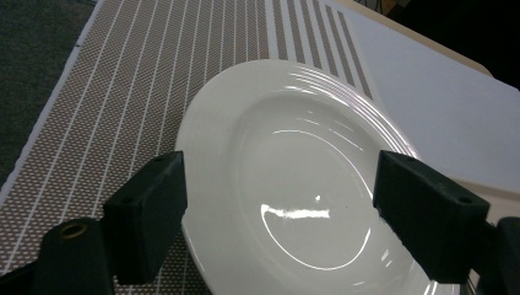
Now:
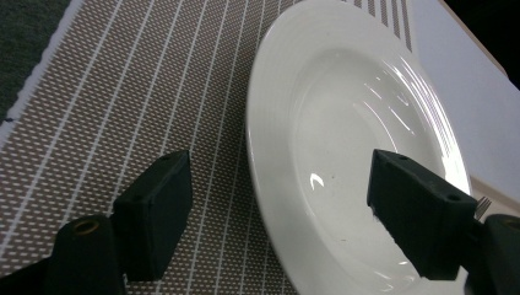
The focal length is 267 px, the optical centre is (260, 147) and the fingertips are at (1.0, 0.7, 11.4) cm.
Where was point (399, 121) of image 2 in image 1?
[349, 143]
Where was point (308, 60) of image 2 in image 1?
[241, 110]
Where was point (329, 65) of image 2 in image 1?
[267, 109]
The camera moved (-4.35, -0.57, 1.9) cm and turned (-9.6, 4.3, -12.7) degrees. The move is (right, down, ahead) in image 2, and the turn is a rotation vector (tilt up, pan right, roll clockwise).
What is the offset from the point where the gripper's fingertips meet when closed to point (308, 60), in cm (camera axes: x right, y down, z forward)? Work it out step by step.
Match in image 1: (241, 110)
Lens distortion: small
Without the rotation = (241, 110) rotated by (9.6, -4.3, 12.7) degrees = (234, 57)
Disparity in x = 234 − 308 = -74 px
Pixels from centre = 234 − 260 = -26 px
Depth = (focal length × move right − pixels from centre × move ahead) / disparity = (267 × (-4.35) − (-26) × 1.9) / (-74) = (-1161.45 − (-49.4)) / (-74) = -1112.05 / (-74) = 15.0 cm
Right of the camera = (x − centre x) × depth / focal length = (308 − 260) × 15.0 / 267 = 2.7 cm
Down from the camera = (y − centre y) × depth / focal length = (60 − 147) × 15.0 / 267 = -4.9 cm
Offset = (right, down, depth) − fingertips = (2.7, -4.9, 15.0) − (1.0, 0.7, 11.4) = (1.7, -5.6, 3.6) cm
Between the fingers? no
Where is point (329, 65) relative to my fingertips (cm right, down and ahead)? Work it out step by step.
Match in image 1: (267, 109)
Lens distortion: small
Without the rotation = (267, 109) rotated by (9.6, -4.3, 12.7) degrees = (261, 63)
Disparity in x = 261 − 329 = -68 px
Pixels from centre = 261 − 260 = 1 px
Depth = (focal length × move right − pixels from centre × move ahead) / disparity = (267 × (-4.35) − 1 × 1.9) / (-68) = (-1161.45 − 1.9) / (-68) = -1163.35 / (-68) = 17.1 cm
Right of the camera = (x − centre x) × depth / focal length = (329 − 260) × 17.1 / 267 = 4.4 cm
Down from the camera = (y − centre y) × depth / focal length = (65 − 147) × 17.1 / 267 = -5.3 cm
Offset = (right, down, depth) − fingertips = (4.4, -5.3, 17.1) − (1.0, 0.7, 11.4) = (3.4, -6.0, 5.7) cm
Between the fingers? no
